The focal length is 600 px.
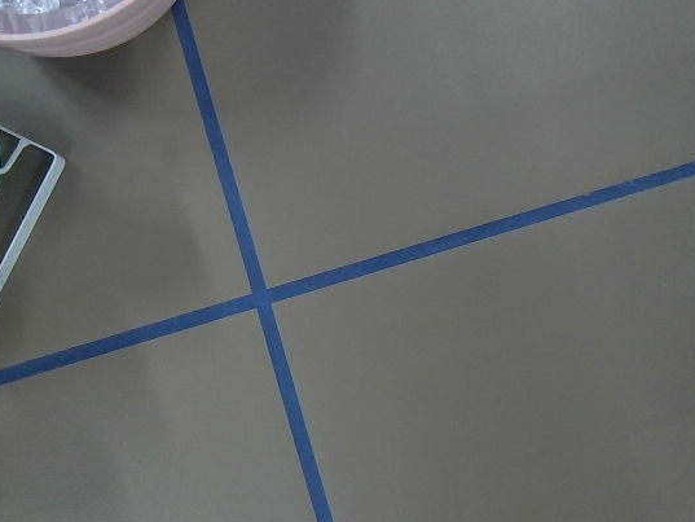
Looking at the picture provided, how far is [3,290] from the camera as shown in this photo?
41.3cm

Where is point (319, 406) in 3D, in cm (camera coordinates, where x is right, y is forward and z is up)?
(-1.9, 41.5, -9.9)

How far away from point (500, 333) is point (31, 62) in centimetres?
38.2

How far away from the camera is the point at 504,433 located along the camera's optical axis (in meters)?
0.418

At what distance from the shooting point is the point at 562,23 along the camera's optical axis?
1.451 ft

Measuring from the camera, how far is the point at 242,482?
410 mm

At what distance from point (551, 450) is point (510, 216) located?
0.541 feet

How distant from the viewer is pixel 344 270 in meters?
0.423

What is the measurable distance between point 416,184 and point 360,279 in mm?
79

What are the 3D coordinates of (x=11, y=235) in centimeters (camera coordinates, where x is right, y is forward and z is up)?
(-22.6, 40.7, 1.7)

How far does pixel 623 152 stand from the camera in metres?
0.436

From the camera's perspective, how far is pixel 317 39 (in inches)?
17.11

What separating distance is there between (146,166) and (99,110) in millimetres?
53

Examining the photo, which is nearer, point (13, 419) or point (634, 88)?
point (13, 419)

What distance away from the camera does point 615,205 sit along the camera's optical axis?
0.433m

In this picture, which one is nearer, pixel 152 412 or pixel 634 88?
pixel 152 412

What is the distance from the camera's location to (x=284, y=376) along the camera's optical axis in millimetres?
416

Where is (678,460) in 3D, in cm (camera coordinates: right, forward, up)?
(23.2, 42.1, -14.0)

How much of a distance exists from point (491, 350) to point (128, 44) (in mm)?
336

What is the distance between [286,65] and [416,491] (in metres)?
0.312
